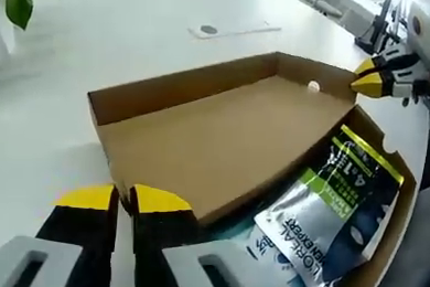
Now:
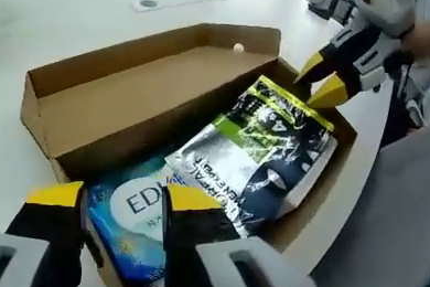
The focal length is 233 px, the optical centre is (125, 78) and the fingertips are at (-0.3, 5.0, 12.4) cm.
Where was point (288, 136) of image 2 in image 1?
[367, 191]
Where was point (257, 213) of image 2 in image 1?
[337, 271]
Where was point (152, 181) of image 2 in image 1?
[241, 244]
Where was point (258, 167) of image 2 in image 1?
[343, 224]
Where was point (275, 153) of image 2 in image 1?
[357, 210]
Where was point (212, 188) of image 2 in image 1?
[300, 249]
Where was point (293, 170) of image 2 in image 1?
[370, 225]
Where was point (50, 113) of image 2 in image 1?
[117, 145]
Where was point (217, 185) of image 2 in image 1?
[305, 246]
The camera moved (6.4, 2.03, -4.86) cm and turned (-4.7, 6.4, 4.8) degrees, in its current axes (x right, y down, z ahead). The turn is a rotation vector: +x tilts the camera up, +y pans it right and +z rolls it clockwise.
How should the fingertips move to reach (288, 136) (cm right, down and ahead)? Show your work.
Same point in image 1: (367, 191)
Lens distortion: too large to triangulate
Depth: about 19.2 cm
Right of the camera: about 16.8 cm
Down from the camera: about 6.0 cm
From the fingertips = (right, down, depth) - fingertips = (16.8, 6.0, 19.2) - (-0.3, 5.0, 12.4) = (17.1, 1.0, 6.8) cm
Would the fingertips close on that exact spot? no
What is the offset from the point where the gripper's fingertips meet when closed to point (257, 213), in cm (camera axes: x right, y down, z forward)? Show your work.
Same point in image 1: (337, 271)
Lens distortion: too large to triangulate
Depth: about 15.3 cm
Right of the camera: about 11.4 cm
Down from the camera: about 11.7 cm
From the fingertips = (right, down, depth) - fingertips = (11.4, 11.7, 15.3) - (-0.3, 5.0, 12.4) = (11.7, 6.7, 2.9) cm
Would the fingertips close on that exact spot? no
